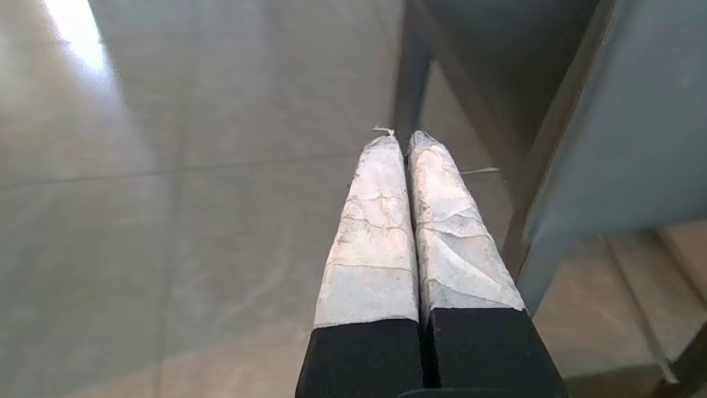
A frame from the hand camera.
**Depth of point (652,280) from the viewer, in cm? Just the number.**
98.2

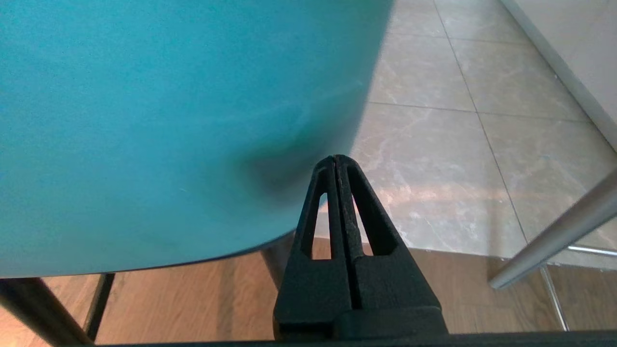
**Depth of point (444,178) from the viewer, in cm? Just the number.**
92.7

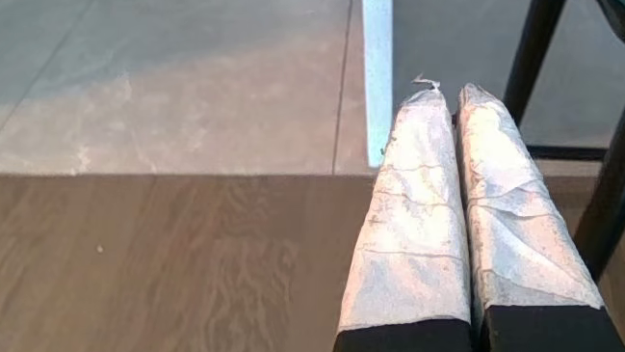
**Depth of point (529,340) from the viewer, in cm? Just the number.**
7.8

